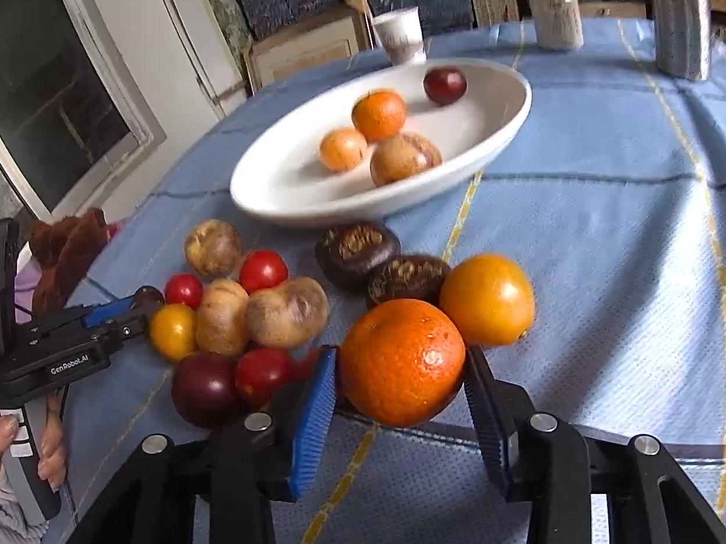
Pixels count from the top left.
Measured in 3D, the distance from the big orange at (401, 356) to the white plate at (282, 183) is 9.3 inches.
The big orange at (401, 356) has a width of 1.6 inches.
The big orange at (401, 356) lies at roughly 4.1 inches from the camera.
Depth-wise, of the paper cup and the white plate, the nearer is the white plate.
